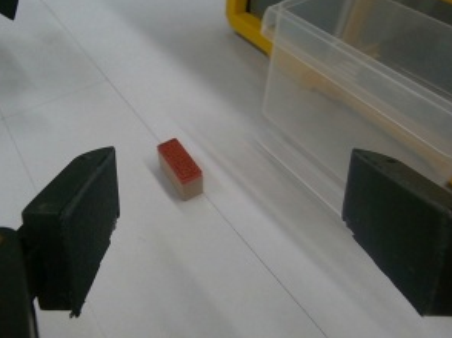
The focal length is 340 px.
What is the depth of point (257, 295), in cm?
18.4
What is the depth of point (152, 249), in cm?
20.1
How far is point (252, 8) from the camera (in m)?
0.33
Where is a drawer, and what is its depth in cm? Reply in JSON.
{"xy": [398, 85], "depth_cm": 13.8}
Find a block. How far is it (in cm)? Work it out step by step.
Position in the image: (180, 169)
Edges: (163, 141), (198, 194)
Size in the image = √((198 − 163)² + (194 − 141)²) = 64 px
Physical size ≈ 4.2 cm
Distance from the camera = focal length × physical size ÷ size in the image = 340 × 4.2 ÷ 64 = 22.3 cm
